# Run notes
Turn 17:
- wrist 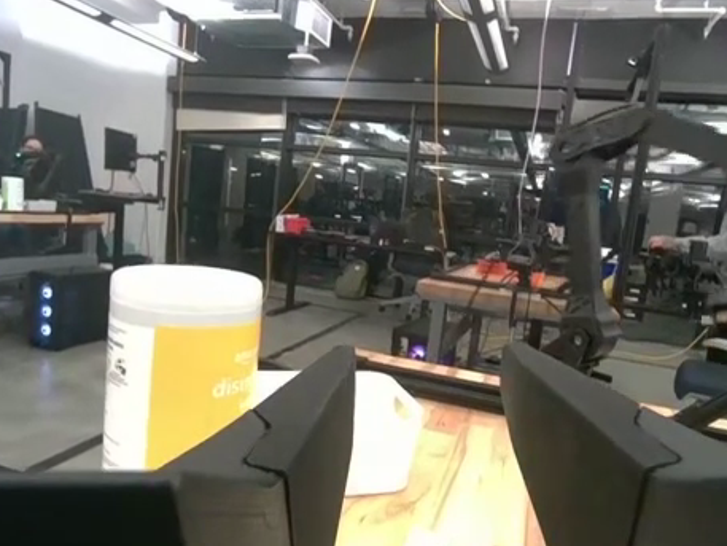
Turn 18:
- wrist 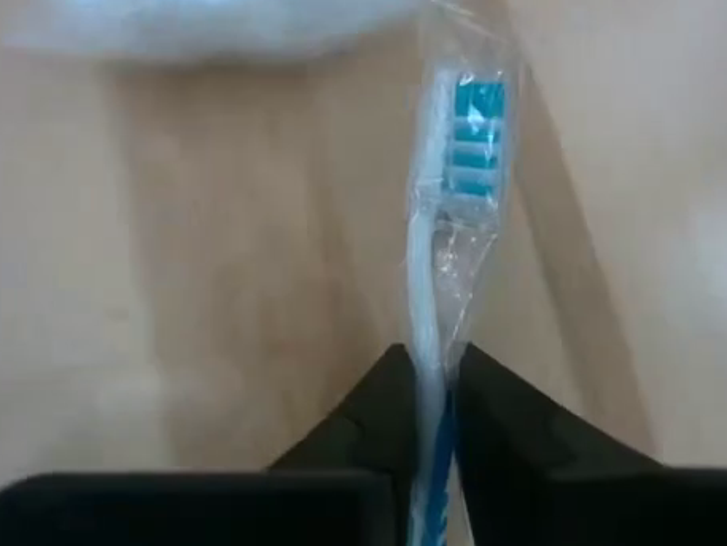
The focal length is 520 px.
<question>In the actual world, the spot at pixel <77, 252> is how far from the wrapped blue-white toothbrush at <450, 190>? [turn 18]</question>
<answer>0.09 m</answer>
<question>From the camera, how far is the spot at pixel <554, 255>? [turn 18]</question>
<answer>0.14 m</answer>
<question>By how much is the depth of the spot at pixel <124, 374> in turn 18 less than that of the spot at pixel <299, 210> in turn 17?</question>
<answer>5.08 m</answer>
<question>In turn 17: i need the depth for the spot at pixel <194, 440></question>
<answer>0.37 m</answer>
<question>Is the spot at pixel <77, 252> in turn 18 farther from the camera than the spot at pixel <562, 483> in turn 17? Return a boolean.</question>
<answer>true</answer>
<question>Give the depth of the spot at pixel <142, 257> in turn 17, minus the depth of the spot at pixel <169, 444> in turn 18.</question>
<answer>4.88 m</answer>
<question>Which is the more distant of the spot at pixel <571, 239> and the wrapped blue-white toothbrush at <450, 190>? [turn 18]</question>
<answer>the spot at pixel <571, 239></answer>
